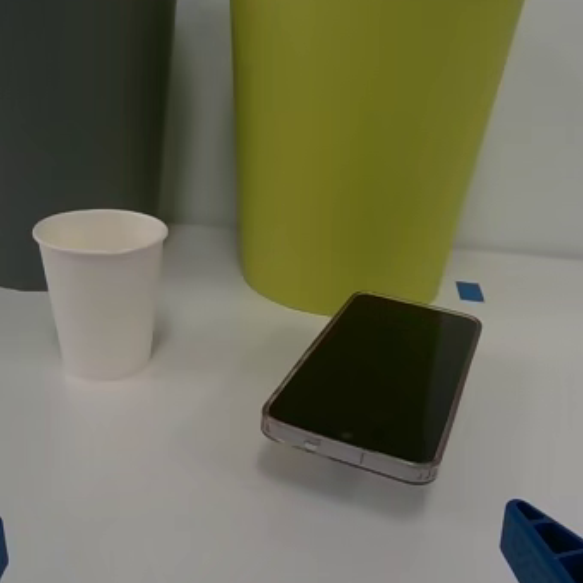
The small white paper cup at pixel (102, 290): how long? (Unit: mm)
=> 100
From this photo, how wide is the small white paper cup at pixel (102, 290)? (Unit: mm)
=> 60
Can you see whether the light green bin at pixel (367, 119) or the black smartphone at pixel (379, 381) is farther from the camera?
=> light green bin
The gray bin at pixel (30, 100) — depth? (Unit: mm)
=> 414
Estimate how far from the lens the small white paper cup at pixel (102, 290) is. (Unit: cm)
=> 35.2
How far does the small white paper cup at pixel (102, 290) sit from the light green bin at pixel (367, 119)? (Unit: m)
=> 0.191
